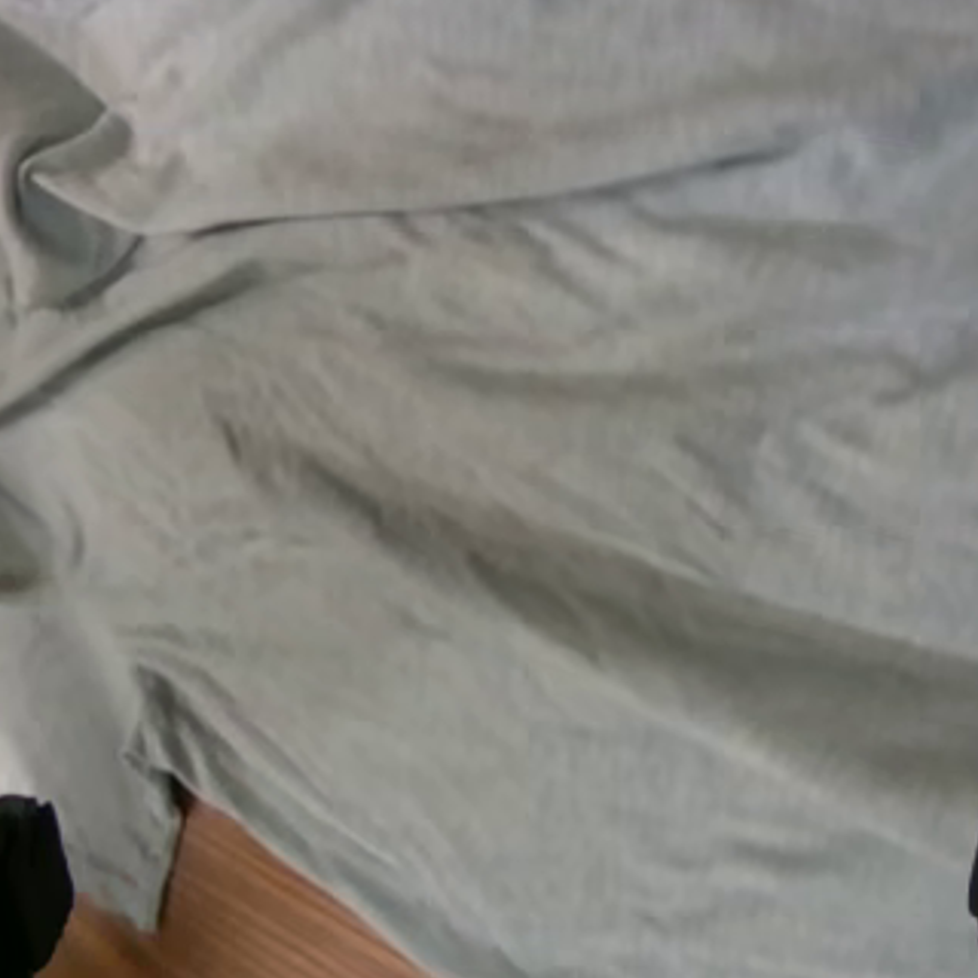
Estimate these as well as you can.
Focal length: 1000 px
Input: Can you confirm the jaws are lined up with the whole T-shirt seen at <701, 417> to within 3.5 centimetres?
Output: Nope
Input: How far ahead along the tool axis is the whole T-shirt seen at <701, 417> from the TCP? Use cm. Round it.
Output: About 17 centimetres
